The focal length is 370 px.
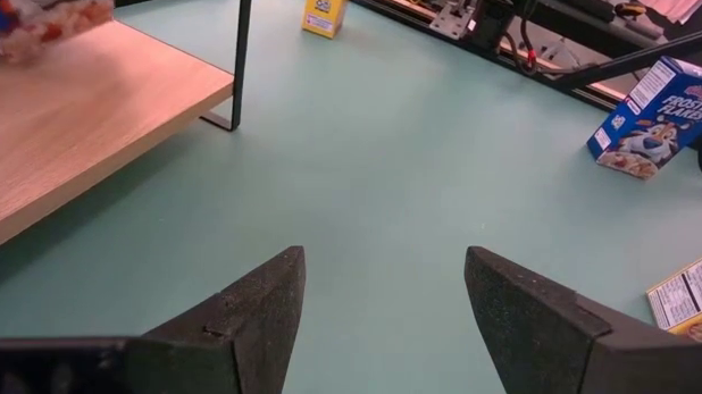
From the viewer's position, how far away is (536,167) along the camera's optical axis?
1.260ft

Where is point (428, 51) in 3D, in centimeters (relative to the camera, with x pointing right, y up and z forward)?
(11.3, 21.0, 53.1)

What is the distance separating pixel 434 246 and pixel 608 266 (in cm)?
16.0

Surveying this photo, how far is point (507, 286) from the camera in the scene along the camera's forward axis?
0.08 metres

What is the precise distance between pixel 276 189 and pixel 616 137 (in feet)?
1.28

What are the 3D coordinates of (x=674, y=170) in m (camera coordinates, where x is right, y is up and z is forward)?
(0.426, 0.034, 0.478)

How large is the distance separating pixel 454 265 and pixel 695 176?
1.508ft

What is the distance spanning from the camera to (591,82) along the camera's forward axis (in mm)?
535

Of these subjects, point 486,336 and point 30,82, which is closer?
point 486,336

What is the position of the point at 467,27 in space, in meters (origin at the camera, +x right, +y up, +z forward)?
(0.182, 0.264, 0.570)

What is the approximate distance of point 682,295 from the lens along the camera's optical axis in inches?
10.23

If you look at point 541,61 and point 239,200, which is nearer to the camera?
point 239,200

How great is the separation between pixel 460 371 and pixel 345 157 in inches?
7.09

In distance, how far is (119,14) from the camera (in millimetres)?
370

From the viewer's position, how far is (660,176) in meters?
0.46

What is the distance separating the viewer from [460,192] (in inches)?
12.49

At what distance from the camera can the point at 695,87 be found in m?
0.36

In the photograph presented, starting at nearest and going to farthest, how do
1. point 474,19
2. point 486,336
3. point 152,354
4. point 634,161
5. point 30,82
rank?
point 152,354 < point 486,336 < point 30,82 < point 634,161 < point 474,19

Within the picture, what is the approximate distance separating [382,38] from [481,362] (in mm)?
447

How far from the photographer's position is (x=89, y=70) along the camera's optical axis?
225 millimetres

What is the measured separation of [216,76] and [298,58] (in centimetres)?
16.9

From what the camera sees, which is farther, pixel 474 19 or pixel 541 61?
pixel 541 61

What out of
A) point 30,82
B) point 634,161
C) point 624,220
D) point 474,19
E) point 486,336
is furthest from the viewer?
point 474,19
